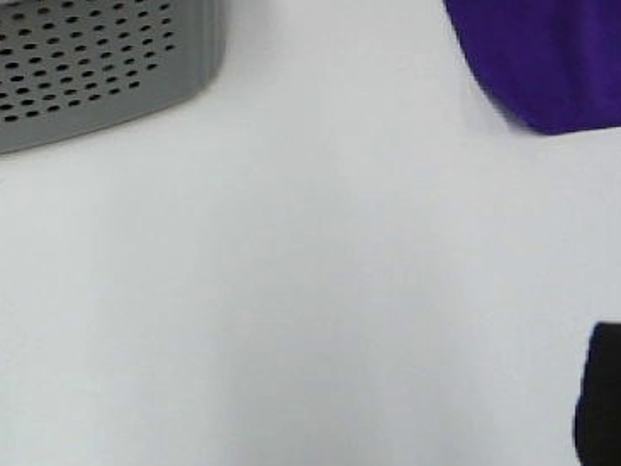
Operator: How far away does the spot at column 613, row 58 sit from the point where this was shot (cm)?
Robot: Roughly 47.8cm
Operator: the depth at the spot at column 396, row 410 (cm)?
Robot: Roughly 38.7cm
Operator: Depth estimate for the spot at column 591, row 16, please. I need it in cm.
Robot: Roughly 49.0cm
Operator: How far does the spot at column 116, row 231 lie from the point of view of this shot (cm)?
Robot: Roughly 41.3cm
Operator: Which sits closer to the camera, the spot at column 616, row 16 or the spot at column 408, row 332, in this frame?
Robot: The spot at column 408, row 332
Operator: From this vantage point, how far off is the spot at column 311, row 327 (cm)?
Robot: Roughly 40.0cm
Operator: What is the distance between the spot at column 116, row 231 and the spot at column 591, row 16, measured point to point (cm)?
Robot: Roughly 29.7cm
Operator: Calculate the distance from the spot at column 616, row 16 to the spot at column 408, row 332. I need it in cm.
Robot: Roughly 23.4cm
